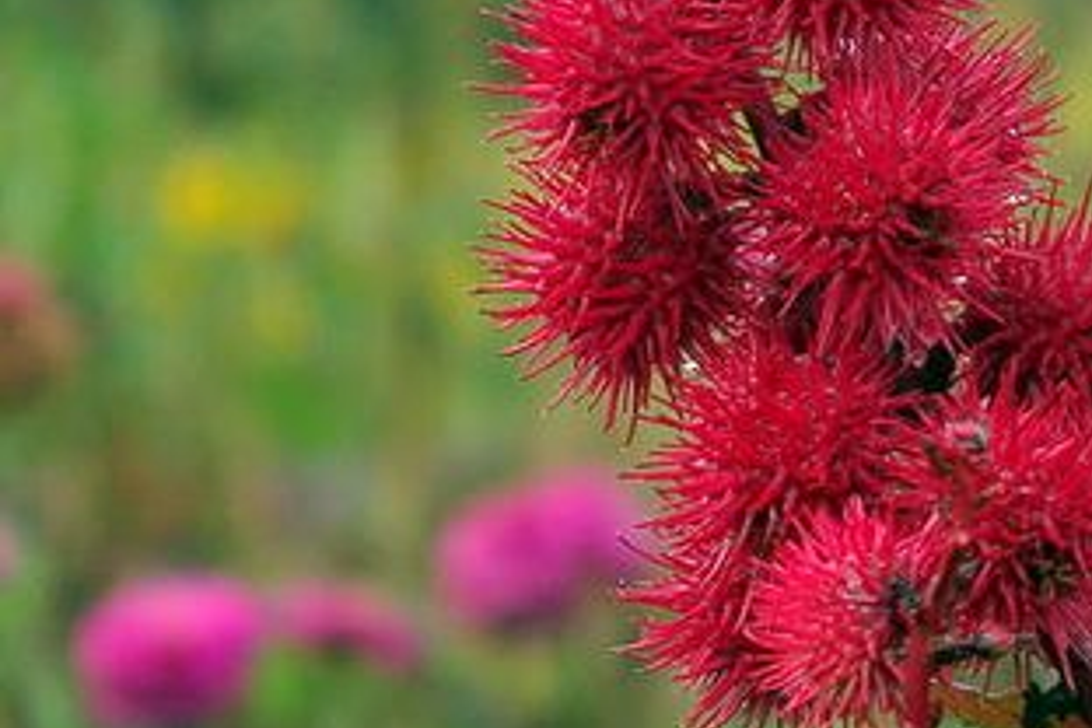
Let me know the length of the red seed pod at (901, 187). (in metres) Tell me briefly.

Estimated 0.035 m.

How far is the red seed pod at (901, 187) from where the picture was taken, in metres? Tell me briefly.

Estimated at 0.500 m.

